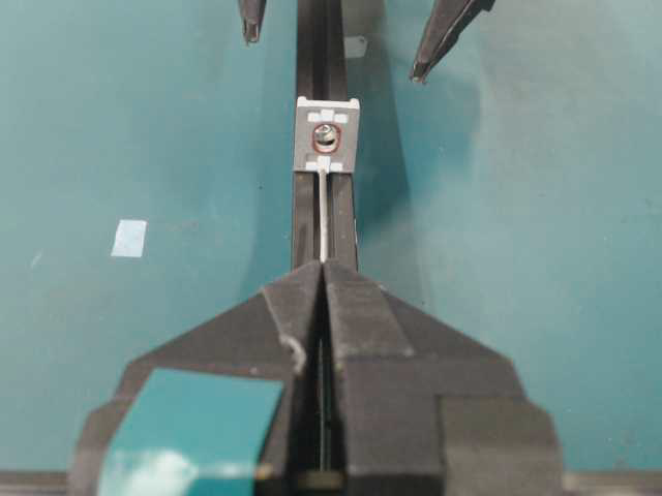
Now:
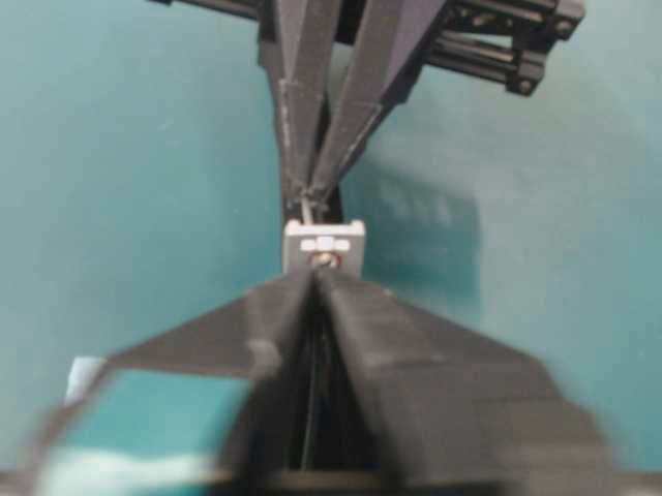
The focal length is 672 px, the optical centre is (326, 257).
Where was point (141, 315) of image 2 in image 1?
[174, 190]
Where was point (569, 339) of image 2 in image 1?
[542, 224]
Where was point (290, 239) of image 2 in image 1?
[298, 111]
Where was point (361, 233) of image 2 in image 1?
[357, 107]
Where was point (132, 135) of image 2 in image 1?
[168, 42]
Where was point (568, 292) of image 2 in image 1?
[546, 187]
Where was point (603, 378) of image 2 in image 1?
[568, 256]
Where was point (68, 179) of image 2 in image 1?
[112, 77]
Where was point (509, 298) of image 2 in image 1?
[493, 189]
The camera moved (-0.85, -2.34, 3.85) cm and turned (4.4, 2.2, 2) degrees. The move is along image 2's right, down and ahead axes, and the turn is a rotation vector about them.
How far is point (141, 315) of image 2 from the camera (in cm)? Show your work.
Match in image 1: (174, 190)
Lens distortion: small
Corrected for the turn = (174, 190) rotated by (-4.4, -2.2, -2) degrees = (146, 247)
Shift in y = 247 - 315 = -68 px
Pixels from centre = 247 - 257 = -10 px
Depth = (focal length · move down - pixels from centre · move ahead) / shift = (672 · (-2.34) - (-10) · 3.85) / (-68) = (-1572.48 - (-38.5)) / (-68) = -1533.98 / (-68) = 22.6 cm
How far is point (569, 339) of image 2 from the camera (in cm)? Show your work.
Match in image 1: (542, 224)
Lens distortion: small
Corrected for the turn = (542, 224) rotated by (-4.4, -2.2, -2) degrees = (513, 269)
Shift in y = 269 - 339 = -70 px
Pixels from centre = 269 - 257 = 12 px
Depth = (focal length · move down - pixels from centre · move ahead) / shift = (672 · (-2.34) - 12 · 3.85) / (-70) = (-1572.48 - 46.2) / (-70) = -1618.68 / (-70) = 23.1 cm
